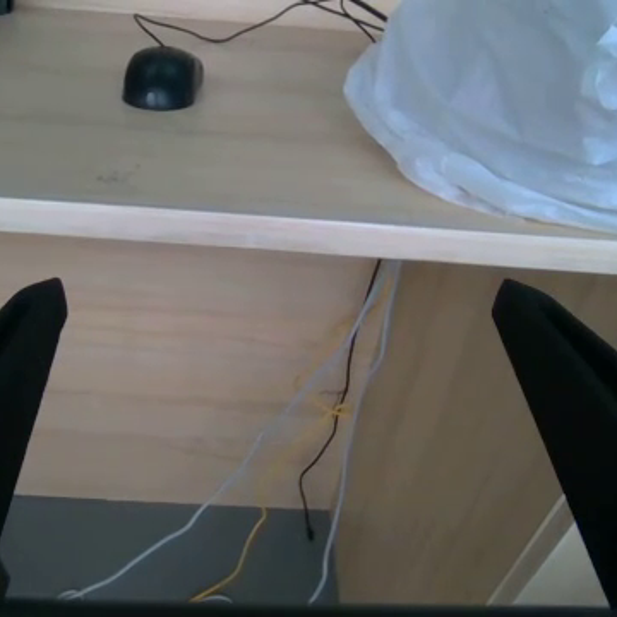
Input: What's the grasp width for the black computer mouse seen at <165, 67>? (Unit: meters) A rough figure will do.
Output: 0.05
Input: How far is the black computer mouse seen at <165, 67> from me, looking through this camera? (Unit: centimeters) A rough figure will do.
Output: 38
